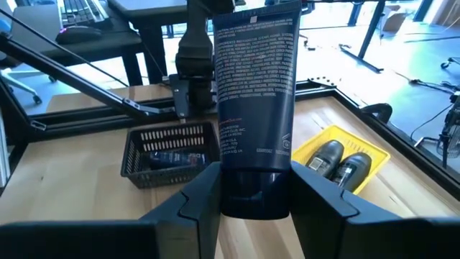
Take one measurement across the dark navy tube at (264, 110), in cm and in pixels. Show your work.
Real span ≈ 3.3 cm
Opposite edges: (218, 110), (293, 110)
Apparent span = 293 - 218 = 75 px
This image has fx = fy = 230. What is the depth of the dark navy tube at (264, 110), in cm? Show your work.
Distance = focal length · real span / apparent span = 230 · 3.3 / 75 = 10.1 cm
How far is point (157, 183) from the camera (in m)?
0.382
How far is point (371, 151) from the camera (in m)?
0.409
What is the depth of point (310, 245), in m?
0.077
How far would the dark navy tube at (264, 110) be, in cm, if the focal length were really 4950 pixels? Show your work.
Distance = focal length · real span / apparent span = 4950 · 3.3 / 75 = 217.8 cm
